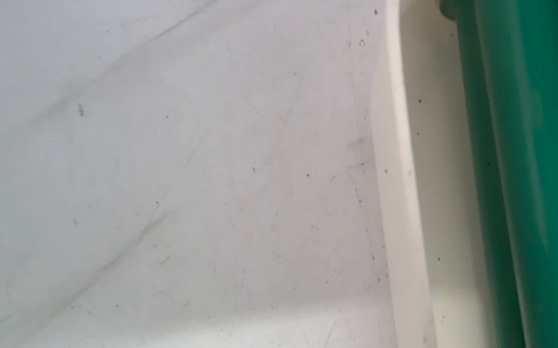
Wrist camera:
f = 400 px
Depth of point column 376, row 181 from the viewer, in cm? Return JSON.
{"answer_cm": 14.5}
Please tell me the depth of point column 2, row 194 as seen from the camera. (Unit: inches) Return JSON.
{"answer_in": 6.3}
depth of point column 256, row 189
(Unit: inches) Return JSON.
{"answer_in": 5.9}
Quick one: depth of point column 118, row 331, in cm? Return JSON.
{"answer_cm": 15.4}
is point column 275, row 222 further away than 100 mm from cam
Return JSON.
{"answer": true}
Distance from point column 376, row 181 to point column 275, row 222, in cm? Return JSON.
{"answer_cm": 4.0}
